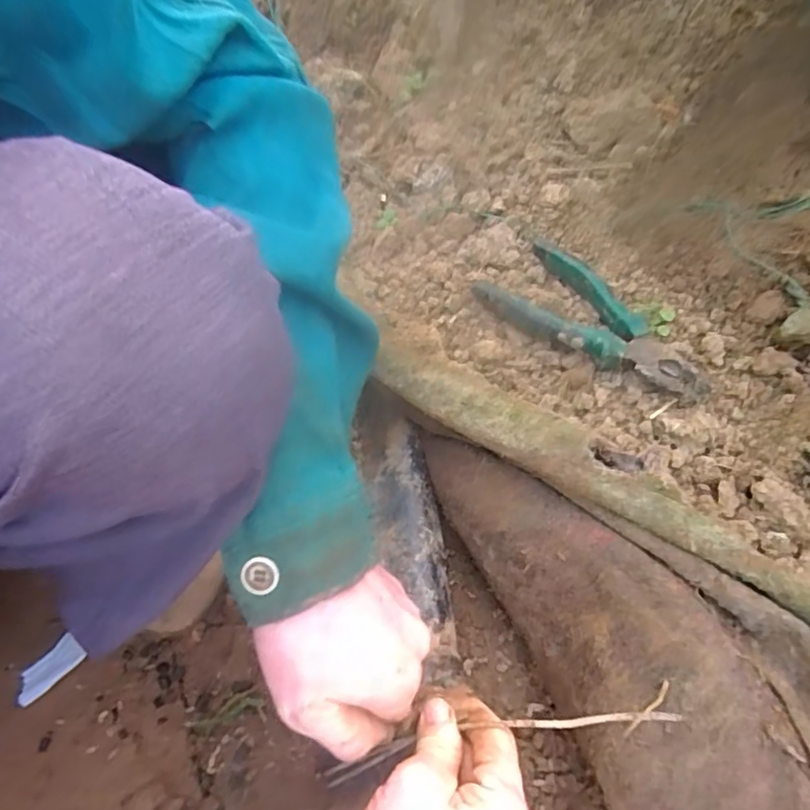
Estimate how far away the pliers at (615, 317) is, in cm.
45.7
